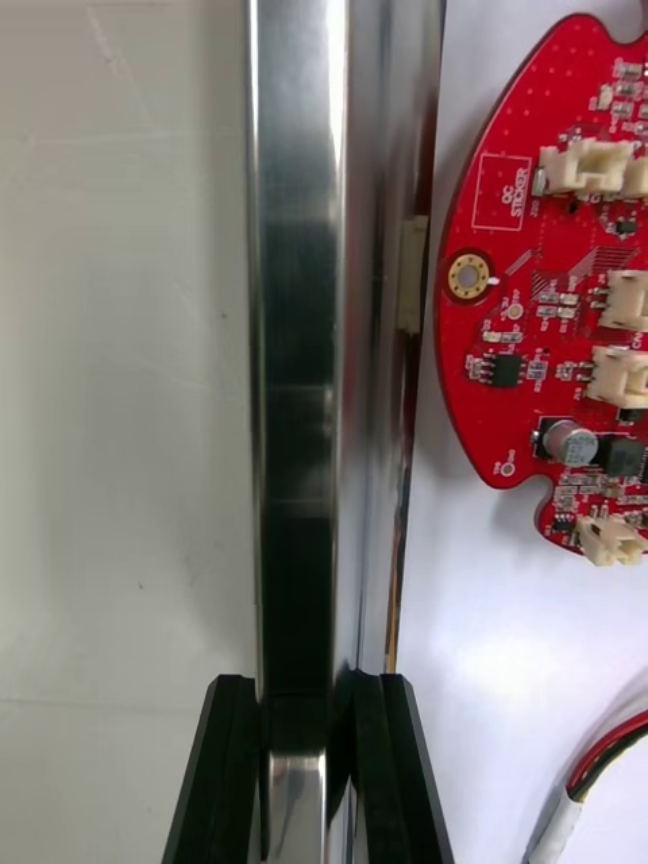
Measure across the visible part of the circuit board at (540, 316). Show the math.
Physical span ≈ 7.0 cm
Endpoints: (540, 41), (540, 532)
Span in pixels = 532 - 41 = 491 px
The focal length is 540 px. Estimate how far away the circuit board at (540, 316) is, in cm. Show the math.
Distance = focal length × physical span / span in pixels = 540 × 7.0 / 491 = 7.7 cm
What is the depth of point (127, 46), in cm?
8.0
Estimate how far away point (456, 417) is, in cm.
8.0
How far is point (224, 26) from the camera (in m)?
0.08
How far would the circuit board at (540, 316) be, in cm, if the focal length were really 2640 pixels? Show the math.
Distance = focal length × physical span / span in pixels = 2640 × 7.0 / 491 = 37.6 cm
